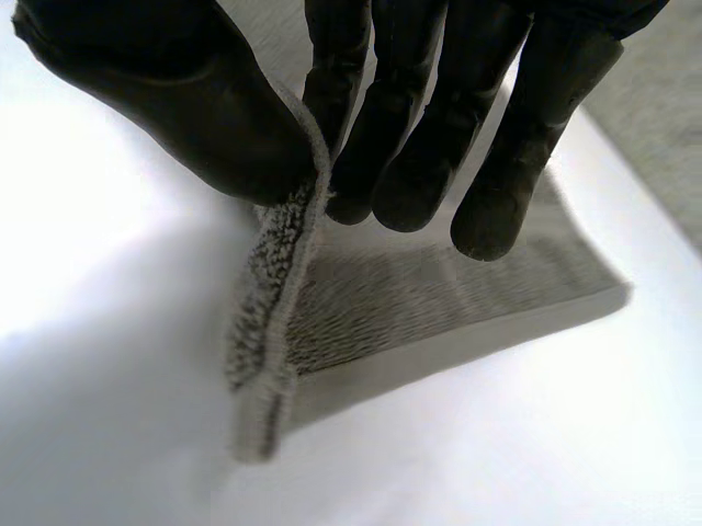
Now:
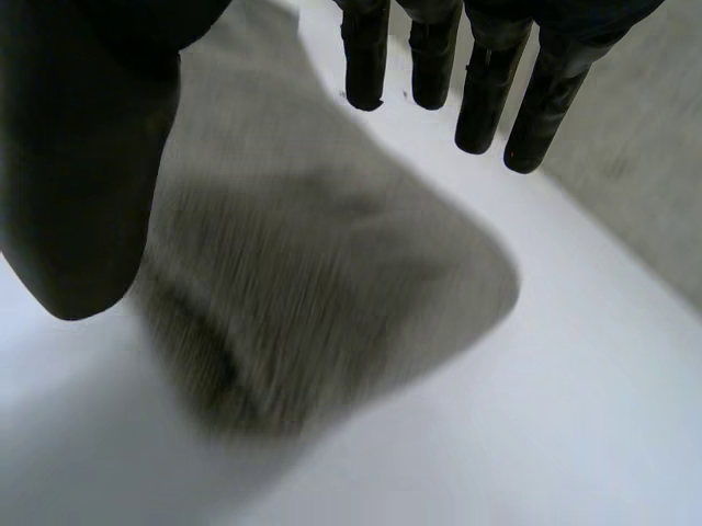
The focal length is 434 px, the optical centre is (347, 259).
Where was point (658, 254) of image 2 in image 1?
out of view
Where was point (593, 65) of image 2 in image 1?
[689, 5]
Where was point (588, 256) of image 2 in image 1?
[626, 228]
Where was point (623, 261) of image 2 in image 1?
[669, 238]
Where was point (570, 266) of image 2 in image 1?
[600, 235]
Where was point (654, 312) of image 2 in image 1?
[687, 298]
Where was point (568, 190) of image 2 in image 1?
[626, 153]
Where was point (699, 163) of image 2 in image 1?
out of view
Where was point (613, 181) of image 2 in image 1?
[680, 148]
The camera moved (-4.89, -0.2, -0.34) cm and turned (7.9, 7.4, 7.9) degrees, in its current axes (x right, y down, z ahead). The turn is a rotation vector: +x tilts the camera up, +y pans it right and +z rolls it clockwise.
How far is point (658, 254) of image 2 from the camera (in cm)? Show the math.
In image 1: out of view, so can't triangulate
Depth ≈ 58.6 cm
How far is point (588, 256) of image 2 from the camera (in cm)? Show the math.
In image 1: (626, 228)
Lens distortion: small
Corrected for the turn = (626, 228) rotated by (-7.9, -7.4, -7.9) degrees = (549, 256)
Parallax in x = 549 − 588 = -39 px
Pixels from centre = 549 − 347 = 202 px
Depth = (focal length × move right − pixels from centre × move ahead) ÷ parallax = (434 × (-4.89) − 202 × (-0.34)) ÷ (-39) = (-2122.26 − (-68.68)) ÷ (-39) = -2053.58 ÷ (-39) = 52.7 cm
